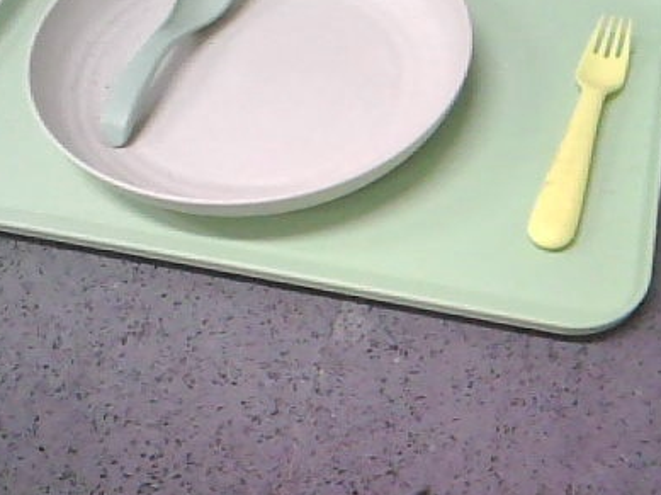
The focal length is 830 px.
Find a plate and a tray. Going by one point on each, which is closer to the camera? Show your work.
Plate: pixel (333, 67), depth ≈ 45.4 cm
Tray: pixel (430, 237), depth ≈ 39.1 cm
Compare the depths: 39.1 < 45.4
Closer to the camera: tray
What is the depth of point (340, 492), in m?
0.33
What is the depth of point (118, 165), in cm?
40.5
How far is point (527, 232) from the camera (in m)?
0.39
